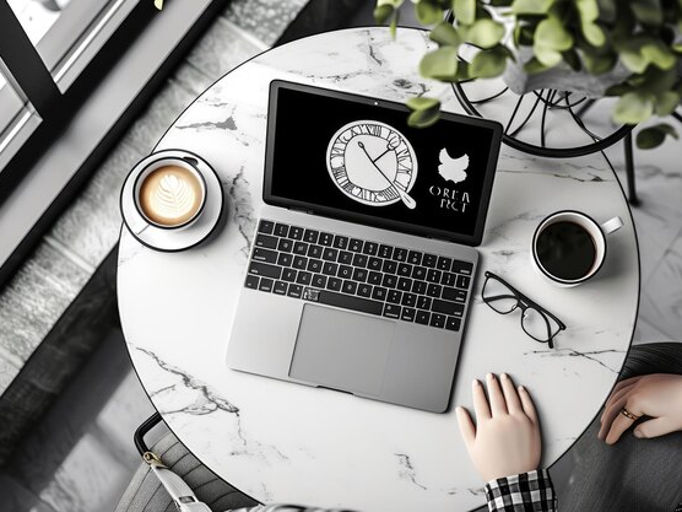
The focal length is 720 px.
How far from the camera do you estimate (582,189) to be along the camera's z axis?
1.12 m

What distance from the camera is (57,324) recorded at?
1.52m

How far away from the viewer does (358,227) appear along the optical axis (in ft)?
3.60

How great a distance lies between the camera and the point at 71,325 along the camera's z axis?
1615mm

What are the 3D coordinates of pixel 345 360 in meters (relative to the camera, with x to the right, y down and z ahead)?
(0.01, 0.16, 1.08)

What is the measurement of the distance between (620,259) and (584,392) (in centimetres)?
21

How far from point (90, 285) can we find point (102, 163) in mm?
268

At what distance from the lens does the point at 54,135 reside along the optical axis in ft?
4.94

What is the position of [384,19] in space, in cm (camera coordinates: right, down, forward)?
(4, -24, 73)

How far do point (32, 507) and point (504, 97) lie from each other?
57.5 inches

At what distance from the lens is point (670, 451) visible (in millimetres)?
1251

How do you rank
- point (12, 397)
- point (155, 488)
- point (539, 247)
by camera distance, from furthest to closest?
1. point (12, 397)
2. point (155, 488)
3. point (539, 247)

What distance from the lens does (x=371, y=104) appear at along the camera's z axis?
3.48 ft

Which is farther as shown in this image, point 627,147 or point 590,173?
point 627,147

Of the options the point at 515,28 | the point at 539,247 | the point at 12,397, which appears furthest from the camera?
the point at 12,397

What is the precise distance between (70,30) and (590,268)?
1.11 m

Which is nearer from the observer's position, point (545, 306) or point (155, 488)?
point (545, 306)

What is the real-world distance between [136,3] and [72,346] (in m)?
0.79

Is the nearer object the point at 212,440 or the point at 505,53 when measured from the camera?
the point at 505,53

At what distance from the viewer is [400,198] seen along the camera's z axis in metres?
1.08

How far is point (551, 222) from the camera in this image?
106 cm

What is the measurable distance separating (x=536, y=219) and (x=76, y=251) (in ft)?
3.18

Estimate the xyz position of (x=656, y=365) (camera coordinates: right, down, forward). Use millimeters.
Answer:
(576, 199, 1300)
